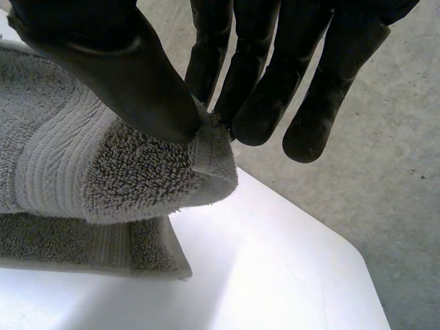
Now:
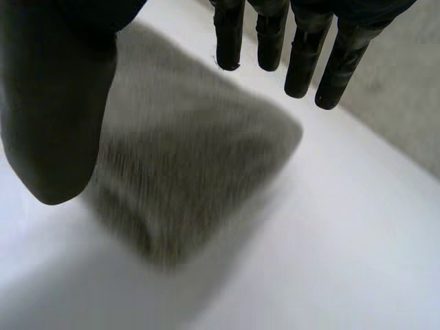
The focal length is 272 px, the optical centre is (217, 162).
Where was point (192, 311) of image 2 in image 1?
out of view
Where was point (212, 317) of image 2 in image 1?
out of view
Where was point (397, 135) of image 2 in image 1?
[244, 160]
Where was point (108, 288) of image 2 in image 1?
out of view
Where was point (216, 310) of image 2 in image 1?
out of view
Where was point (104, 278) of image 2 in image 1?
out of view
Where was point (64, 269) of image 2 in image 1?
out of view
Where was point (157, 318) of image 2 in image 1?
out of view
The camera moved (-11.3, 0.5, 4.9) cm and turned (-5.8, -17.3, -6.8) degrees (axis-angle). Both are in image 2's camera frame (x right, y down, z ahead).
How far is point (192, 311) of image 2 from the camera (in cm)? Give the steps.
Same point in image 1: out of view, so can't triangulate
Depth: about 23.4 cm
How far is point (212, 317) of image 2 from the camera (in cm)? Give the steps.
Same point in image 1: out of view, so can't triangulate
Depth: about 23.6 cm
